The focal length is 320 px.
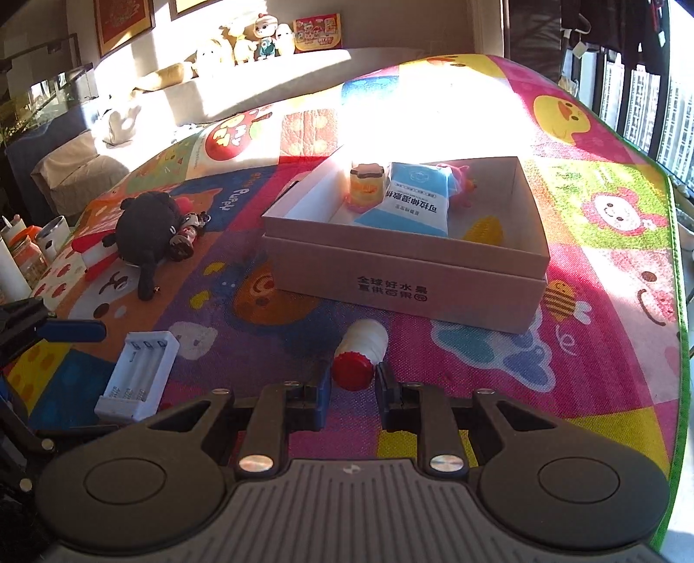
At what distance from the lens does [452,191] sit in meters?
0.296

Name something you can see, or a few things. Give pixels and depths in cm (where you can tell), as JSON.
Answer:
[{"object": "blue-white pack", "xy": [411, 199], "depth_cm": 26.4}, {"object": "yellow corn-like toy", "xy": [483, 229], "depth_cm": 26.1}, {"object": "small white bottle", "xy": [361, 346]}, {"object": "colourful play mat", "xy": [498, 381], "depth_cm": 18.3}, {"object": "small yellow jar", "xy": [366, 186], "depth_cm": 32.8}, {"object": "white cardboard box", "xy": [403, 277], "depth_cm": 20.7}]

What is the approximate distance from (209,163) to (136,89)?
180.6 cm

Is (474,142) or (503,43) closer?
(474,142)

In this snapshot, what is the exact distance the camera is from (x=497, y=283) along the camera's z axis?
7.26 inches

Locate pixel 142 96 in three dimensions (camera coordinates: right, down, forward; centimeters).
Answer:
(-131.3, -122.9, 143.7)

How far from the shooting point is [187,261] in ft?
1.012

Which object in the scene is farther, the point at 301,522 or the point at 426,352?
the point at 426,352

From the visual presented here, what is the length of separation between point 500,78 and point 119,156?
1699 mm

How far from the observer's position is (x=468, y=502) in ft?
0.144

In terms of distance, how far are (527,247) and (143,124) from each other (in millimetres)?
2236

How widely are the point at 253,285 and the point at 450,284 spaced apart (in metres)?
0.163

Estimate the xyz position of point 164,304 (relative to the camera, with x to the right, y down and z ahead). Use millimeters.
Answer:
(-171, 11, 260)

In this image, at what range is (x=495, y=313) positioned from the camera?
0.200 metres

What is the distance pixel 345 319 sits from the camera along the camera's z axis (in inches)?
9.14

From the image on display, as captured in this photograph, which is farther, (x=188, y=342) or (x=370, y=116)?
(x=370, y=116)

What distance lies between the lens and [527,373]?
0.184 m

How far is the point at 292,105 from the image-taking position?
48.1cm
